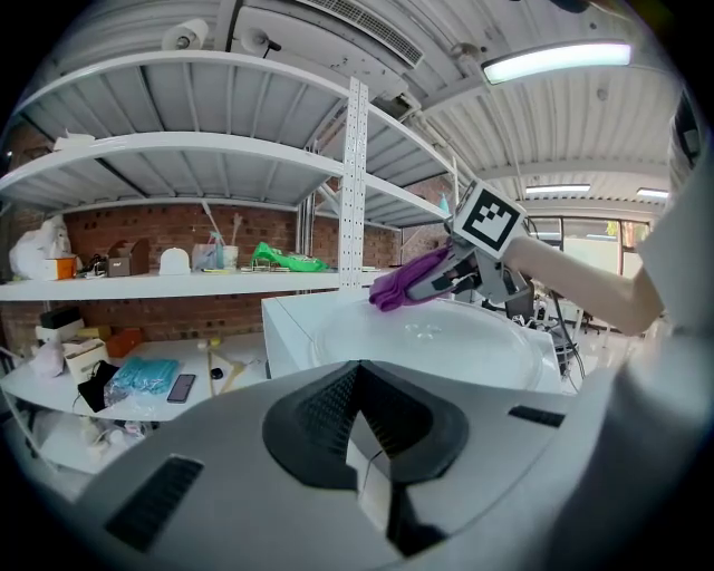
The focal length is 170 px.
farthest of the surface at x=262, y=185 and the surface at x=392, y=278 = surface at x=262, y=185
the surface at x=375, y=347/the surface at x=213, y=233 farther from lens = surface at x=213, y=233
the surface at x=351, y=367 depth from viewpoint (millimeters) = 97
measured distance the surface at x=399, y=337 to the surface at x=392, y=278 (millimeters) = 106
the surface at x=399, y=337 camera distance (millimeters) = 189
